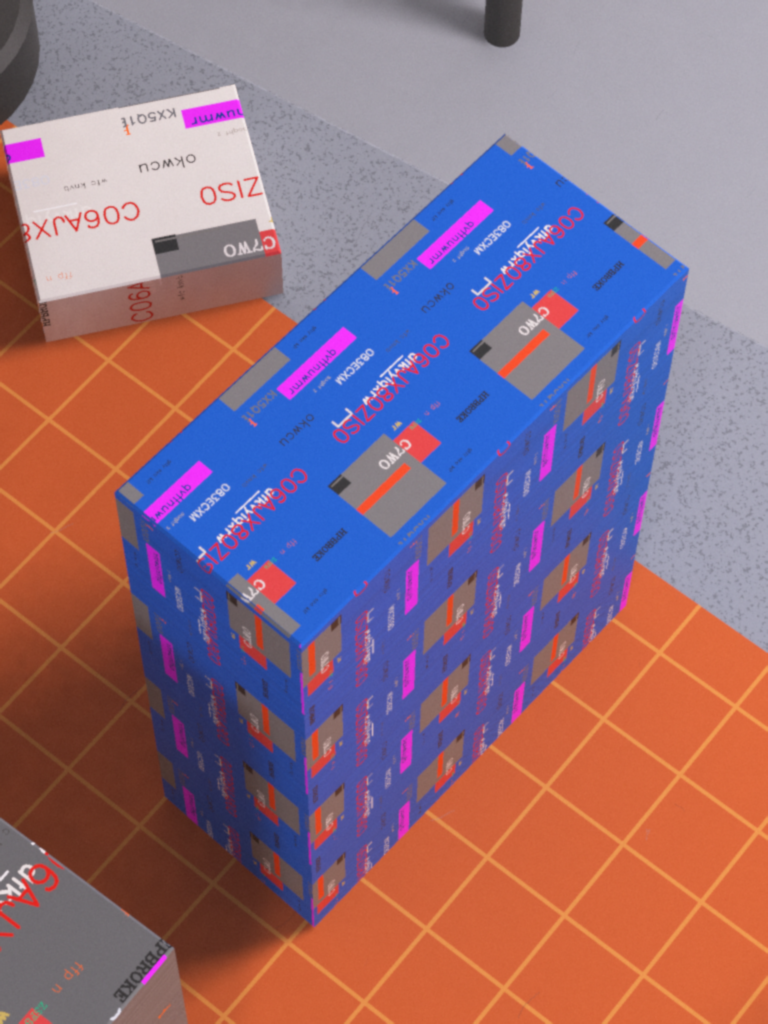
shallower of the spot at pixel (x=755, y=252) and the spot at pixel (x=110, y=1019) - the spot at pixel (x=110, y=1019)
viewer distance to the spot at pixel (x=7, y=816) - 0.905 m
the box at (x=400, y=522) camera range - 0.719 m
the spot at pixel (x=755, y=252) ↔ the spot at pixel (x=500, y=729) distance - 1.177 m
